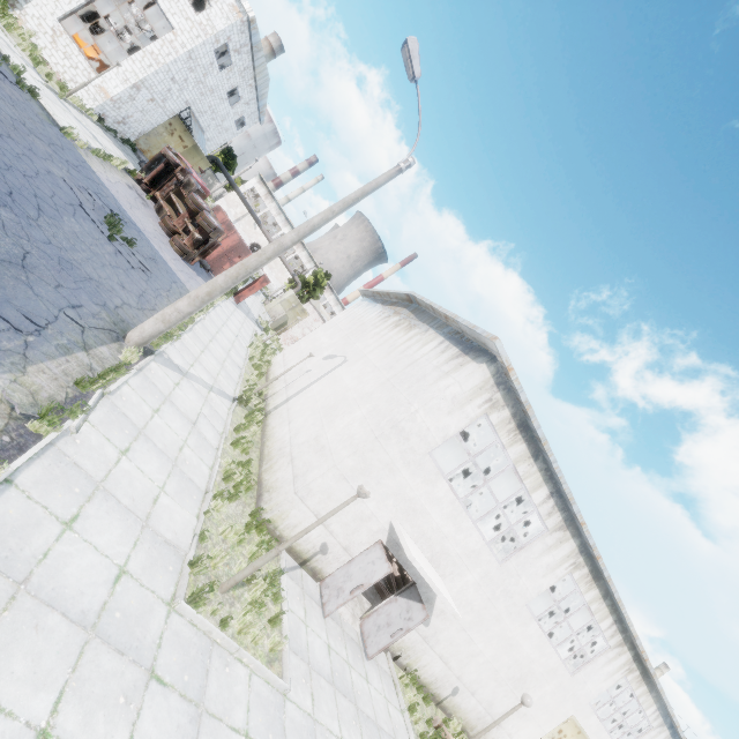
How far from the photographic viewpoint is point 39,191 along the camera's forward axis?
10.3 meters

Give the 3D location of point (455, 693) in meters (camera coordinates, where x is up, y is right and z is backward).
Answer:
(-12.36, 3.28, -14.10)

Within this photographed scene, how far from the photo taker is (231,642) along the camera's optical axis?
6277 millimetres

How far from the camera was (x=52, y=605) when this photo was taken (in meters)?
4.30

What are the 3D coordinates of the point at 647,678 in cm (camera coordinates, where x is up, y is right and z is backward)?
(-1432, 1287, -1712)

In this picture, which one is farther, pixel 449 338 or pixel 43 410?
pixel 449 338

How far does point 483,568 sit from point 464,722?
25.1ft

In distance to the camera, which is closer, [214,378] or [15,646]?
[15,646]

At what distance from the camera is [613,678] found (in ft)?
54.0

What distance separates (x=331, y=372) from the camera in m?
16.4

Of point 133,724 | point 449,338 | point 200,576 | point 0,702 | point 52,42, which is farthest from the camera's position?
point 52,42

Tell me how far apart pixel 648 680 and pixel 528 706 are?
1206cm

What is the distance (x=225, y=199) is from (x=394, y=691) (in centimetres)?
6567

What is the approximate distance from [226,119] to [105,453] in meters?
37.4

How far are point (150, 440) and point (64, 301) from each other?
3.64 metres

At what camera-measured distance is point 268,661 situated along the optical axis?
7.06m

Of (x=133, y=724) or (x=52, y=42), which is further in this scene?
(x=52, y=42)

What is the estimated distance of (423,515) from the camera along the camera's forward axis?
1130 centimetres

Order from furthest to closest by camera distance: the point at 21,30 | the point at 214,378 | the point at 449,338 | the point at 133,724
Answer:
the point at 21,30
the point at 214,378
the point at 449,338
the point at 133,724

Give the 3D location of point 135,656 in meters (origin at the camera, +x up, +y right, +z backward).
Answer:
(-3.74, -3.05, -4.82)

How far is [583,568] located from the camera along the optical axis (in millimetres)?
13828

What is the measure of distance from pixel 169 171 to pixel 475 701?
31118mm

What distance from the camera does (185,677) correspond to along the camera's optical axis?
5.28 meters
